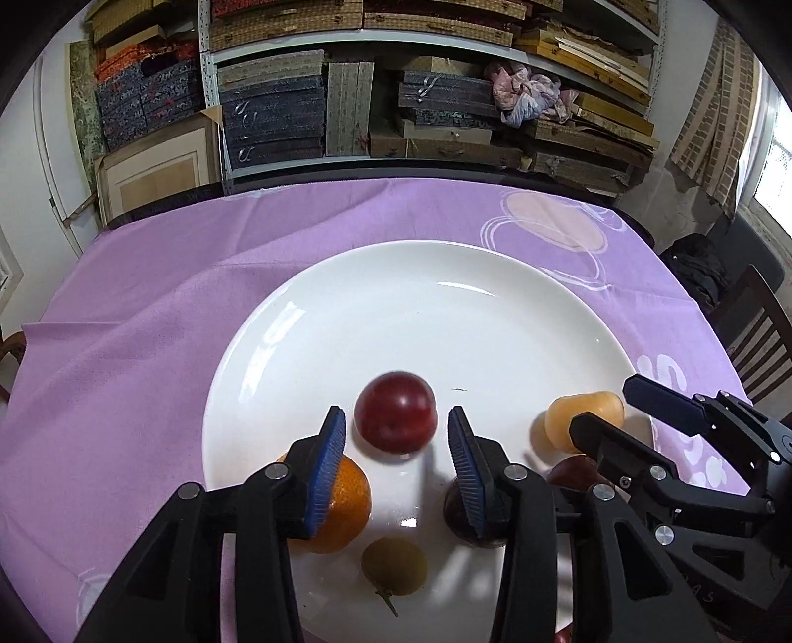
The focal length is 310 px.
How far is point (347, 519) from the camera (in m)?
0.101
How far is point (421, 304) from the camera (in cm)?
21.6
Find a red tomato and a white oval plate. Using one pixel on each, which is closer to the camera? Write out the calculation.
Red tomato: at (394, 409), depth: about 12.9 cm
White oval plate: at (499, 338), depth: about 20.7 cm
Comparison: 12.9 < 20.7
Closer: red tomato
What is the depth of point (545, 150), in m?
0.952
